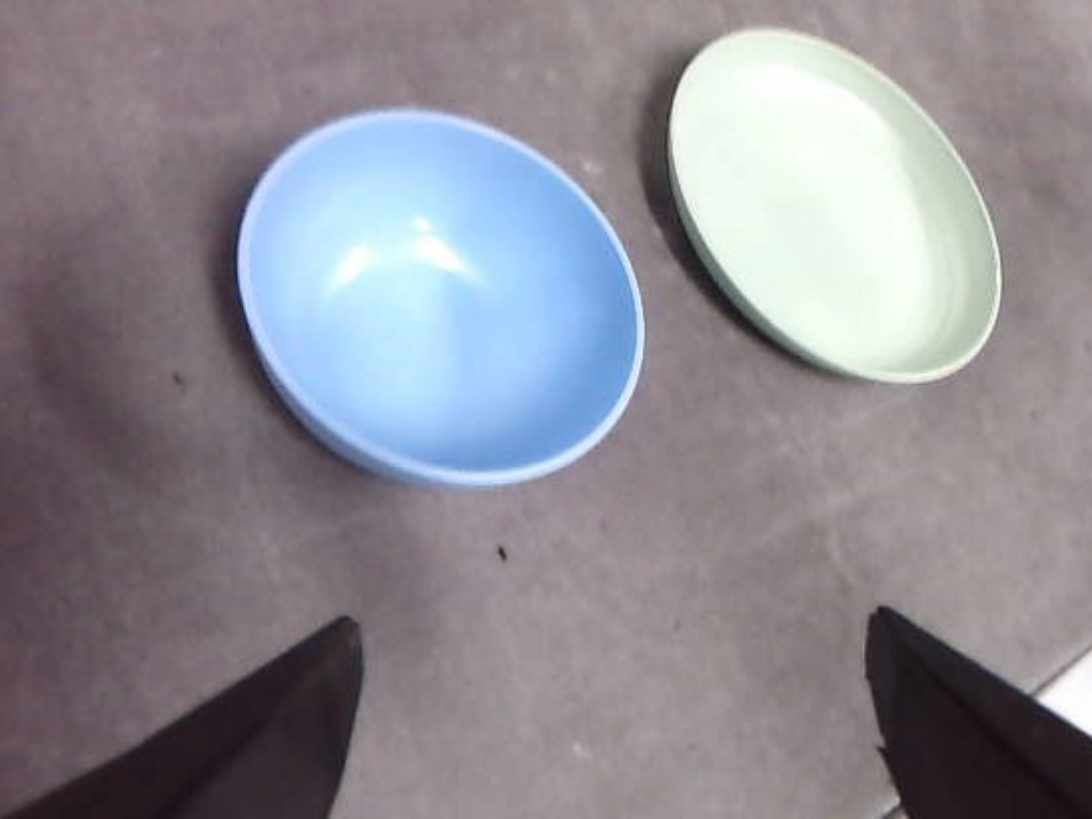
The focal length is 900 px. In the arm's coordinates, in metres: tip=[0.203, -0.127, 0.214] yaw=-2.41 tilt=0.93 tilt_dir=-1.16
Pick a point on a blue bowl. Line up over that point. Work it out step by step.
Blue bowl: pixel (440, 292)
Where the gripper would land: (378, 803)
Gap right in the image ≈ -0.003 m
Gap up in the image ≈ 0.178 m
Image right, in the arm's axes = (cos(yaw), sin(yaw)) = (cos(-2.41), sin(-2.41)) = (-0.744, -0.668)
Image up, in the arm's axes = (-sin(yaw), cos(yaw)) = (0.668, -0.744)
Move = gap right × image right + gap up × image up = -0.003 × (-0.744, -0.668) + 0.178 × (0.668, -0.744) = (0.121, -0.130) m
New position = tip + move = (0.203, -0.127) + (0.121, -0.130) = (0.324, -0.257) m
Distance to move = √(0.121² + (-0.130)²) = 0.178 m
Lined up before the move (within 0.02 m)? 0.178 ≥ 0.02, so no
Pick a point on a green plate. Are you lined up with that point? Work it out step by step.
Green plate: pixel (833, 198)
Where the gripper would land: (378, 803)
Gap right in the image ≈ 0.202 m
Gap up in the image ≈ 0.305 m
Image right, in the arm's axes = (cos(yaw), sin(yaw)) = (cos(-2.41), sin(-2.41)) = (-0.744, -0.668)
Image up, in the arm's axes = (-sin(yaw), cos(yaw)) = (0.668, -0.744)
Move = gap right × image right + gap up × image up = 0.202 × (-0.744, -0.668) + 0.305 × (0.668, -0.744) = (0.053, -0.362) m
New position = tip + move = (0.203, -0.127) + (0.053, -0.362) = (0.256, -0.489) m
Distance to move = √(0.053² + (-0.362)²) = 0.366 m
Lined up (within 0.02 m)? 0.366 ≥ 0.02, so no
